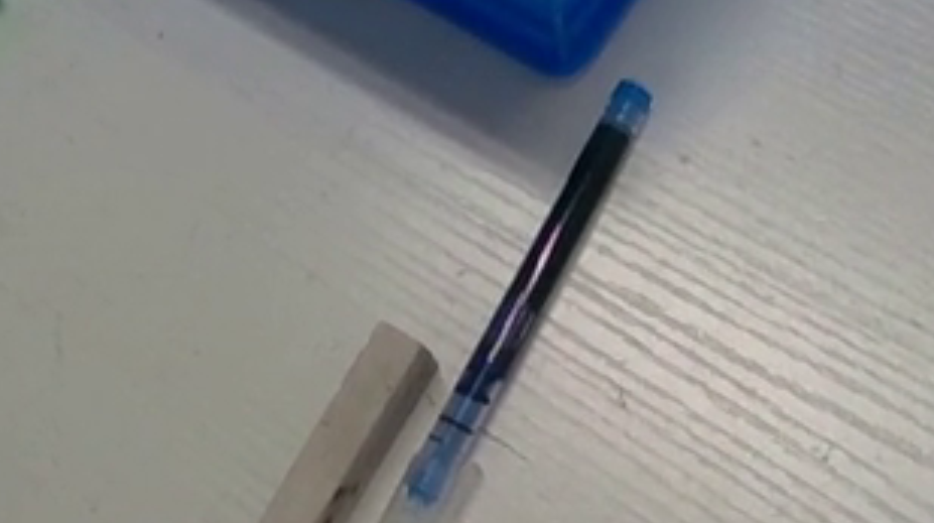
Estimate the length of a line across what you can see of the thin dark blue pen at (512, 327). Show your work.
Actual span ≈ 11.2 cm
Edge pixels: (417, 502), (642, 88)
Span in pixels = sqrt((642 - 417)^2 + (502 - 88)^2) = 471 px
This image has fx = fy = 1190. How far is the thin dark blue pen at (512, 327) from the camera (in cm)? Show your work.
Distance = focal length * actual span / span in pixels = 1190 * 11.2 / 471 = 28.3 cm
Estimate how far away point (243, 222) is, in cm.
29.5
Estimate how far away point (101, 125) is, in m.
0.305
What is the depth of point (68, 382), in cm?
29.4
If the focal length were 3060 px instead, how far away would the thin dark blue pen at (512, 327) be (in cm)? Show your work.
Distance = focal length * actual span / span in pixels = 3060 * 11.2 / 471 = 72.8 cm
